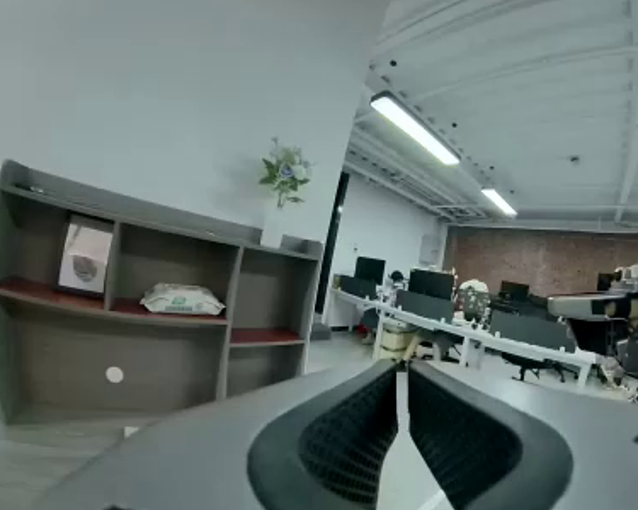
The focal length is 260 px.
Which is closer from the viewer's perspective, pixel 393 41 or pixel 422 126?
pixel 393 41

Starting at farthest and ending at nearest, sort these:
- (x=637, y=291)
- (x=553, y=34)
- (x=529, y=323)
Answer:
(x=529, y=323) → (x=553, y=34) → (x=637, y=291)

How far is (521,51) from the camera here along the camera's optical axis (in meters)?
1.091

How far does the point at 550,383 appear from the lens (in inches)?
90.78

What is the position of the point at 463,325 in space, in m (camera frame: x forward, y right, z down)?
(2.323, 1.446, 0.767)

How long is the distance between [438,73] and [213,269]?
2.172 meters

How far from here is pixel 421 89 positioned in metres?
1.948

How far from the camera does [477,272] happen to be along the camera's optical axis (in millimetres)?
4818

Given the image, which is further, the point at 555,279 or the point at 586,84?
the point at 555,279

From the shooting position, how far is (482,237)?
4.798 m

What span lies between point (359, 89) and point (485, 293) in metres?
2.448

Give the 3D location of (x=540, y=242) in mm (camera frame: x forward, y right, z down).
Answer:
(3742, 4202, -200)

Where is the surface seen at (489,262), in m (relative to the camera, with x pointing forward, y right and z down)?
(4.602, 3.526, 0.208)

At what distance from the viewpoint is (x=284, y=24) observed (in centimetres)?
78.9

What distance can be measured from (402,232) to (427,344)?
255.5 cm

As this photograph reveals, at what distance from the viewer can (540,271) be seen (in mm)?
3696

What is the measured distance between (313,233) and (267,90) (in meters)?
0.537

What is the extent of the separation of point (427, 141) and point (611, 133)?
1.897 m

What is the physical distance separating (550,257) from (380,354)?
3.741 m

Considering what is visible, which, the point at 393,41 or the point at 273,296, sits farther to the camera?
the point at 393,41

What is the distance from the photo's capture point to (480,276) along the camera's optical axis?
186.32 inches

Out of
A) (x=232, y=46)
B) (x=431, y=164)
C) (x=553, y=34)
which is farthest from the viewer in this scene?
(x=431, y=164)

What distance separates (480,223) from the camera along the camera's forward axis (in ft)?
15.472
